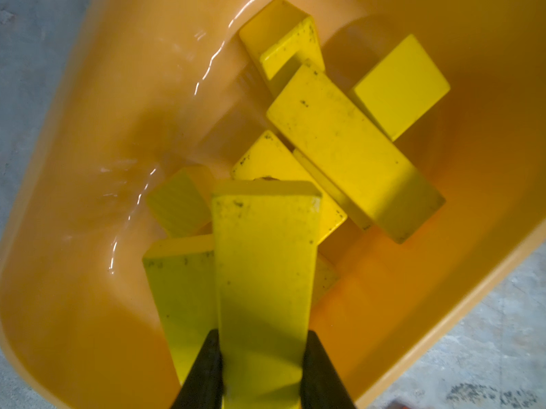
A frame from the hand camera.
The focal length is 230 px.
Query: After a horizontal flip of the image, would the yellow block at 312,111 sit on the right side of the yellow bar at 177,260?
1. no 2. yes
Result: 1
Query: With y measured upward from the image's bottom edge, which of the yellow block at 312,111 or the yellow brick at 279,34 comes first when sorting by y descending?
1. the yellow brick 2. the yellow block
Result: 1
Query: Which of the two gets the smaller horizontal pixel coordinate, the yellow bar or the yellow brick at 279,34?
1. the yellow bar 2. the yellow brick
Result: 1
